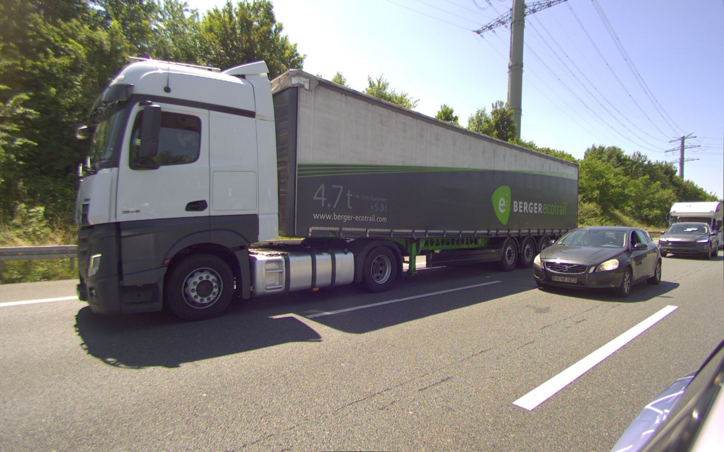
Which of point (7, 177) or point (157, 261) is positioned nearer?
point (157, 261)

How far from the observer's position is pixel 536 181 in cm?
1283

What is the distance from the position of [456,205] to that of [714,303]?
17.2 ft

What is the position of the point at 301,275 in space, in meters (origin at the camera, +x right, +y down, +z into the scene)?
(-0.98, 0.92, 6.62)

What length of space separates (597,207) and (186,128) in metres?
51.4

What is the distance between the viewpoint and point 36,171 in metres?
13.3

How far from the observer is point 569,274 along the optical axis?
25.7 feet

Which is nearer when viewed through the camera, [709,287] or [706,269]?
[709,287]

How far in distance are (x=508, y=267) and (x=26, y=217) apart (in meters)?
15.2

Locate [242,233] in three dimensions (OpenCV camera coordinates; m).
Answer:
(-1.81, 0.18, 5.91)

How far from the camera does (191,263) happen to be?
5553 mm

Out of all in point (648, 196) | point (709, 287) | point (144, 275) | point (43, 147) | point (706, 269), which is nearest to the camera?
point (144, 275)

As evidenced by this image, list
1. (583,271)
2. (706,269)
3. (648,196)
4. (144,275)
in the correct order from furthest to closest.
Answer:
(648,196) → (706,269) → (583,271) → (144,275)

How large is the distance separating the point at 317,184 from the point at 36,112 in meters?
12.8

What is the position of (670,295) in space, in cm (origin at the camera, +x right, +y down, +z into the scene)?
(655, 147, 782)

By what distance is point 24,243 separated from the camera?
1106 centimetres

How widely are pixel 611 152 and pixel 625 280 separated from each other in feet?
263

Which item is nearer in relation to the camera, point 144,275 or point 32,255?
point 144,275

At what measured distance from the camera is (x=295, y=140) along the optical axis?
22.1 feet

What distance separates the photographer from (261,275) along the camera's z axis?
6235 millimetres

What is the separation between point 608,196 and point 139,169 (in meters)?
59.9

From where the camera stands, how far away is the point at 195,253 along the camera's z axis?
20.3 feet

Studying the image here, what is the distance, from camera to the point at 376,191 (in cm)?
773
